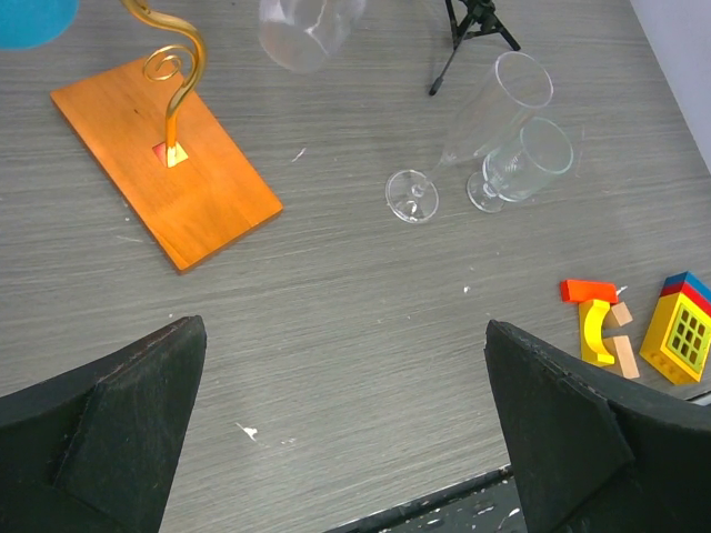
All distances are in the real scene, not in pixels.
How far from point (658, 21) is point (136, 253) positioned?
92.8cm

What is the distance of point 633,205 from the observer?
2.251 feet

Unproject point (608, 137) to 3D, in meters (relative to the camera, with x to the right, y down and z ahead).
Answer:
(0.377, -0.193, 0.714)

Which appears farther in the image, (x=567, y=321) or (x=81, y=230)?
(x=567, y=321)

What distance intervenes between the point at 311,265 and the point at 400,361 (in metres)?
0.134

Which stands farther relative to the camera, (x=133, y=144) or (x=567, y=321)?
(x=567, y=321)

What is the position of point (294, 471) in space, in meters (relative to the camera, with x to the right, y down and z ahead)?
(-0.055, 0.184, 0.429)

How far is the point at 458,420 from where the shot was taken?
0.495 m

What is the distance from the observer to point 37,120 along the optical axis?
45.0cm

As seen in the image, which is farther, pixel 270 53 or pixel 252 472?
pixel 270 53

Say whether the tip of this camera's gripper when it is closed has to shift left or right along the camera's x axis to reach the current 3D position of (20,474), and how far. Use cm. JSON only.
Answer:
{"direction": "left", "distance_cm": 4.3}

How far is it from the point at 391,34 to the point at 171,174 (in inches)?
14.21

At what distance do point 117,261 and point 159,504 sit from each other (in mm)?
368

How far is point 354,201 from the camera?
1.759ft

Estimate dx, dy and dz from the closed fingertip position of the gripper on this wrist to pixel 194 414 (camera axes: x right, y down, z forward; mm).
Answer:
(-136, 111, 268)

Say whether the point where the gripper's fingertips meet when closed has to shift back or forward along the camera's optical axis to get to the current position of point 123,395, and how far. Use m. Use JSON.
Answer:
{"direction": "back", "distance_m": 0.054}

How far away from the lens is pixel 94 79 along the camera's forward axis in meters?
0.461

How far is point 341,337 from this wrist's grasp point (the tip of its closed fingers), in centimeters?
33.7

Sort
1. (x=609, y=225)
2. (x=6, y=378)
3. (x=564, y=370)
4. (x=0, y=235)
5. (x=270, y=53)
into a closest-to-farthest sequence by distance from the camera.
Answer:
1. (x=564, y=370)
2. (x=6, y=378)
3. (x=0, y=235)
4. (x=270, y=53)
5. (x=609, y=225)

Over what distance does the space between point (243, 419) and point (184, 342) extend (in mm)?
325

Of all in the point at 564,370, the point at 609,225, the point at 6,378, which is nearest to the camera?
the point at 564,370

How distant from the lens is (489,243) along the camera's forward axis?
0.580 m

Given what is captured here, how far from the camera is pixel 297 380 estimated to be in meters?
0.455

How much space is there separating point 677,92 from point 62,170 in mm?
929

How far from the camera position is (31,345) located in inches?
15.46

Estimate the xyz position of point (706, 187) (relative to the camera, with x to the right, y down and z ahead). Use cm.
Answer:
(55.5, -12.6, 75.6)

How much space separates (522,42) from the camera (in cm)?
71.9
